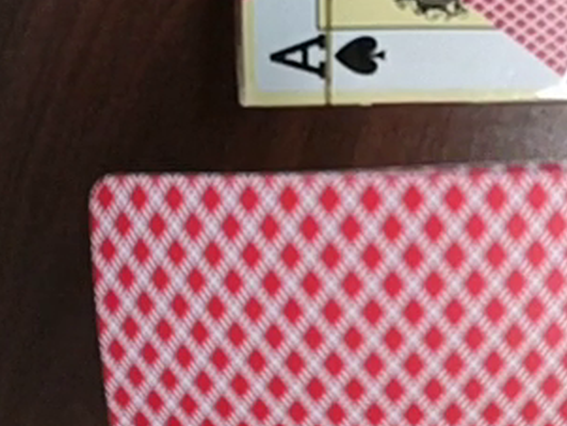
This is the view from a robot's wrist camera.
Prompt: The spot at pixel (127, 413) and the spot at pixel (80, 66): which one is nearer to the camera?
Response: the spot at pixel (127, 413)

Prompt: Need depth of the spot at pixel (488, 396) from the camera. Roughly is fine.
Response: 58 mm

Prompt: How far back from the lens is the spot at pixel (436, 215)? Roughly is fine.
Response: 57 mm

Prompt: Tell me the distance between the camera and the spot at pixel (562, 4). Roughly is fine.
Response: 137 mm

Prompt: Find the distance between the spot at pixel (95, 72) and the camera. Roughly is fine.
Response: 176 mm

Prompt: how far is it the spot at pixel (95, 72) to the spot at pixel (436, 215)
Roughly is fine.
Response: 143 mm

Prompt: Report the depth value at the spot at pixel (97, 89). Roughly is fine.
Response: 177 mm

